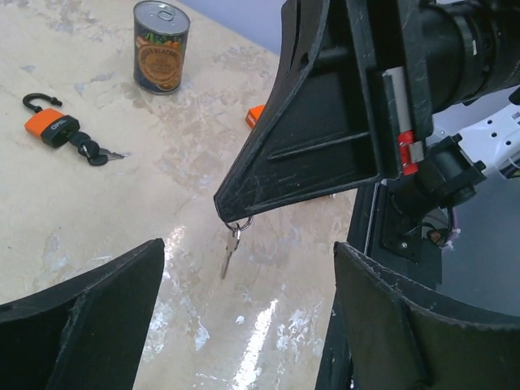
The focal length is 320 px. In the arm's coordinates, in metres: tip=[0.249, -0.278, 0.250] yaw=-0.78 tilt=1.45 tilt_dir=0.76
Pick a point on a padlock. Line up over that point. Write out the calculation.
Padlock: pixel (53, 126)
Where the gripper would land: (192, 341)
Error right in the picture ≈ -0.201 m
Error up in the picture ≈ 0.226 m
Picture right, in the arm's axes = (cos(yaw), sin(yaw)) = (cos(-0.78), sin(-0.78)) = (0.711, -0.703)
Picture up, in the arm's axes = (-sin(yaw), cos(yaw)) = (0.703, 0.711)
Move = error right * picture right + error up * picture up = -0.201 * (0.711, -0.703) + 0.226 * (0.703, 0.711) = (0.016, 0.302) m
Target = tip + move = (0.249, -0.278) + (0.016, 0.302) = (0.265, 0.024) m
Length of the move = sqrt(0.016^2 + 0.302^2) = 0.302 m
Already lined up (within 0.02 m)? 0.302 >= 0.02, so no
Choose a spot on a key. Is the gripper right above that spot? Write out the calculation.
Key: pixel (233, 237)
Where the gripper would land: (192, 341)
Error right in the picture ≈ 0.036 m
Error up in the picture ≈ 0.123 m
Picture right, in the arm's axes = (cos(yaw), sin(yaw)) = (cos(-0.78), sin(-0.78)) = (0.711, -0.703)
Picture up, in the arm's axes = (-sin(yaw), cos(yaw)) = (0.703, 0.711)
Move = error right * picture right + error up * picture up = 0.036 * (0.711, -0.703) + 0.123 * (0.703, 0.711) = (0.112, 0.062) m
Target = tip + move = (0.249, -0.278) + (0.112, 0.062) = (0.361, -0.216) m
Length of the move = sqrt(0.112^2 + 0.062^2) = 0.128 m
Lined up (within 0.02 m)? 0.128 >= 0.02, so no
